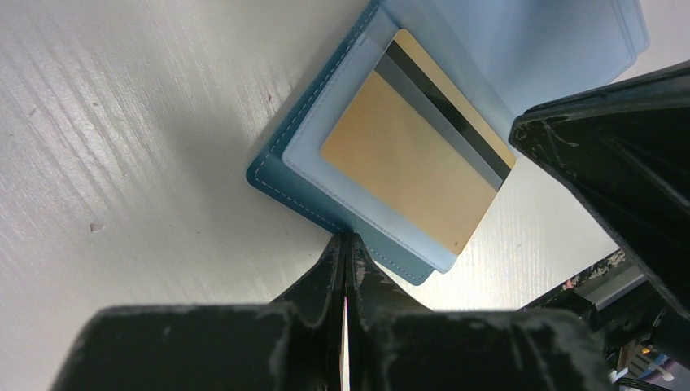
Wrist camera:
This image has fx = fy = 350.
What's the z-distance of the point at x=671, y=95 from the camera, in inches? 3
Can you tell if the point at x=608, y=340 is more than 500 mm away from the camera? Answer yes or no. no
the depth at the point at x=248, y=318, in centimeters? 3
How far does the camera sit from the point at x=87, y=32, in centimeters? 9
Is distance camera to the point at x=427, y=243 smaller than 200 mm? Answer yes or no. yes
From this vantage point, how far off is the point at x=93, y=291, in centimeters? 12
